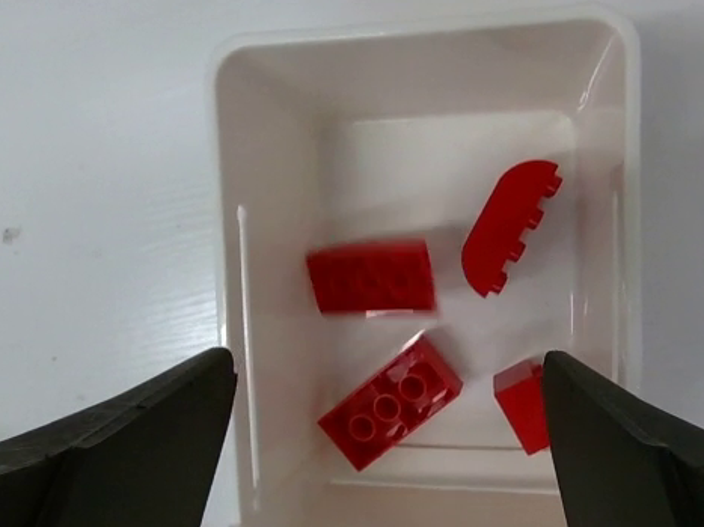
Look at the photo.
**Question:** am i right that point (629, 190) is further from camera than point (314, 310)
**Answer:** no

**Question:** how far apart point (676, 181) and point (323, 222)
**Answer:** approx. 6.5 in

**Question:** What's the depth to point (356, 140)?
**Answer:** approx. 11.4 in

